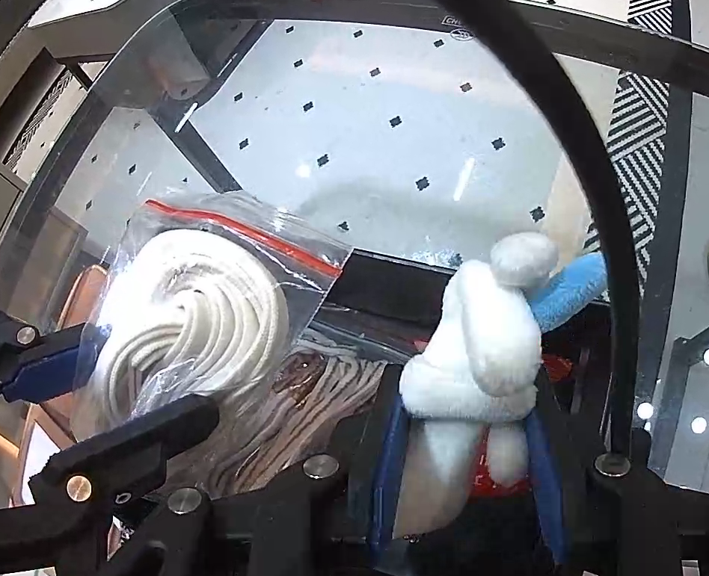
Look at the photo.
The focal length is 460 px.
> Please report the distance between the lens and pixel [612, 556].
5.5 cm
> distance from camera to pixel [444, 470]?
10.7 cm
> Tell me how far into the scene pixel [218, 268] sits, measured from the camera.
12.8 cm
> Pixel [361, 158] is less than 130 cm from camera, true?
yep
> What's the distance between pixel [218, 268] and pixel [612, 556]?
11.7 cm
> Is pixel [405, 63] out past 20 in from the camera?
yep
